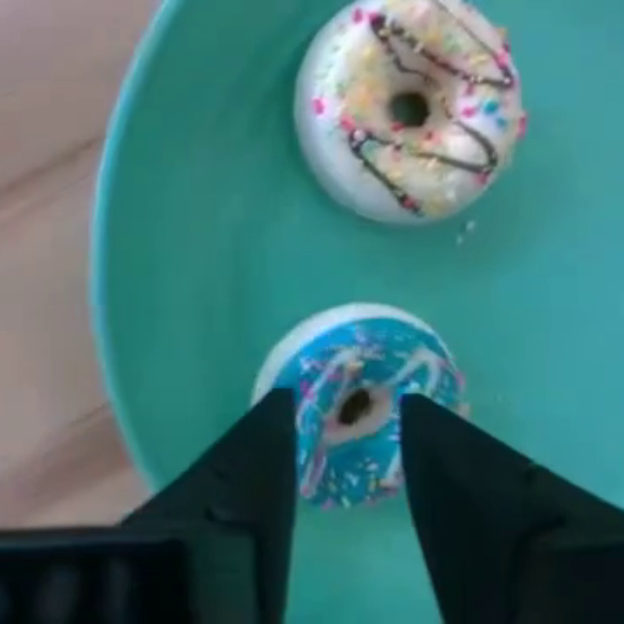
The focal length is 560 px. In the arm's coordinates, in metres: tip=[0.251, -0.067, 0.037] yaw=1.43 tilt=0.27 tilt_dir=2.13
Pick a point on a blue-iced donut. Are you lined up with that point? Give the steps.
Blue-iced donut: at (356, 385)
Spot straight below the gripper: (345, 402)
Error right in the image ~ 0.003 m
Error up in the image ~ 0.003 m
Image right, in the arm's axes = (cos(yaw), sin(yaw)) = (cos(1.43), sin(1.43)) = (0.140, 0.990)
Image up, in the arm's axes = (-sin(yaw), cos(yaw)) = (-0.990, 0.140)
Move = error right * image right + error up * image up = 0.003 * (0.140, 0.990) + 0.003 * (-0.990, 0.140) = (-0.003, 0.003) m
Goal = tip + move = (0.251, -0.067) + (-0.003, 0.003) = (0.248, -0.064) m
Distance to move = sqrt((-0.003)**2 + 0.003**2) = 0.004 m
Lined up (within 0.02 m)? 0.004 < 0.02, so yes
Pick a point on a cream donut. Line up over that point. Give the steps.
Cream donut: at (413, 108)
Spot straight below the gripper: (345, 402)
Error right in the image ~ 0.015 m
Error up in the image ~ 0.060 m
Image right, in the arm's axes = (cos(yaw), sin(yaw)) = (cos(1.43), sin(1.43)) = (0.140, 0.990)
Image up, in the arm's axes = (-sin(yaw), cos(yaw)) = (-0.990, 0.140)
Move = error right * image right + error up * image up = 0.015 * (0.140, 0.990) + 0.060 * (-0.990, 0.140) = (-0.057, 0.023) m
Goal = tip + move = (0.251, -0.067) + (-0.057, 0.023) = (0.194, -0.044) m
Distance to move = sqrt((-0.057)**2 + 0.023**2) = 0.061 m
Lined up already (within 0.02 m)? 0.061 >= 0.02, so no
